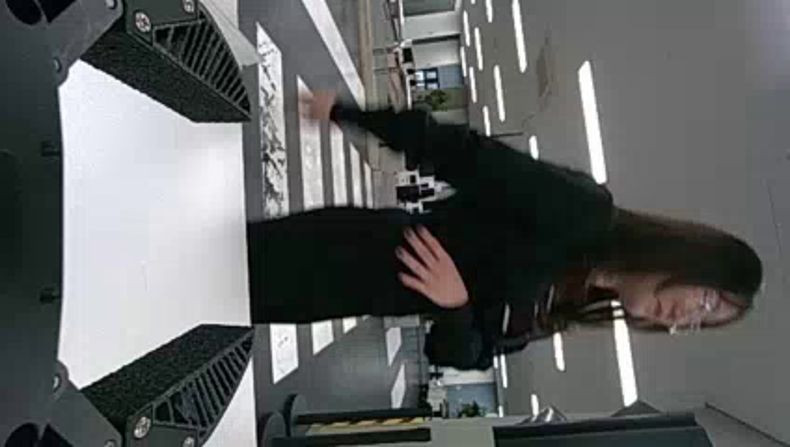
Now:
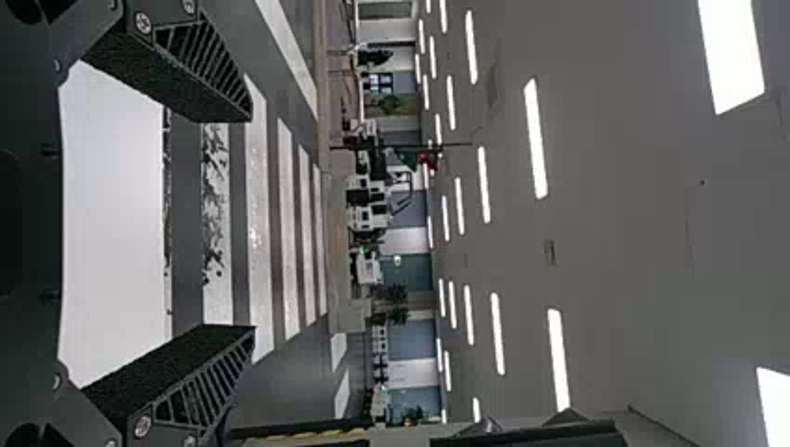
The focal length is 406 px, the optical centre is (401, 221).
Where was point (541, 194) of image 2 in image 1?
[600, 180]
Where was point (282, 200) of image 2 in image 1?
[336, 197]
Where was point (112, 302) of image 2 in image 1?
[206, 272]
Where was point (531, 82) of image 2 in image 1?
[586, 65]
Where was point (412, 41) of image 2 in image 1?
[457, 35]
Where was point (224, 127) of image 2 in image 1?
[281, 128]
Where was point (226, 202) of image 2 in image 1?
[285, 199]
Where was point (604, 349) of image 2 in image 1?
[676, 342]
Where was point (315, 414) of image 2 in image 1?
[375, 405]
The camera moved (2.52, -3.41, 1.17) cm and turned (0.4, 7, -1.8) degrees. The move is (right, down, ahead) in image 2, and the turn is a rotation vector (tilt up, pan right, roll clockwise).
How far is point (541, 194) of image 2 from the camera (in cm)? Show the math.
Match in image 1: (600, 180)
Lens distortion: small
Without the rotation = (600, 180) rotated by (-0.4, -7, 1.8) degrees = (543, 190)
Disparity in y = 190 - 194 = -4 px, too small to triangulate
Estimated depth ≈ 422.8 cm
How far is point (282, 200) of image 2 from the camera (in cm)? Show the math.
Match in image 1: (336, 197)
Lens distortion: small
Without the rotation = (336, 197) rotated by (-0.4, -7, 1.8) degrees = (285, 196)
Disparity in y = 196 - 200 = -4 px, too small to triangulate
Estimated depth ≈ 411.2 cm
